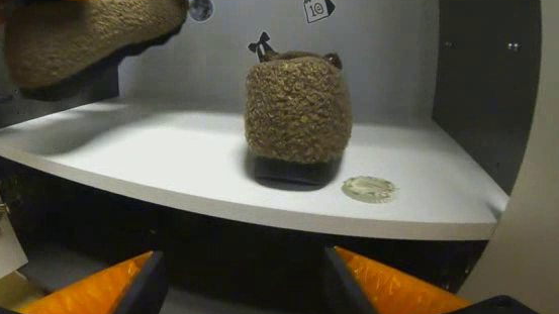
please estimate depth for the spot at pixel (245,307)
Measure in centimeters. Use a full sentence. The camera is separated from the spot at pixel (245,307) by 31.9 cm.
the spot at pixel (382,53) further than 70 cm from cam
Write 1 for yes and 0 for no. 0
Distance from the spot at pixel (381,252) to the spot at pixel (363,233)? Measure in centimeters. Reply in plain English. Straight-line distance, the spot at pixel (363,233) to the spot at pixel (381,252): 27.2 cm.
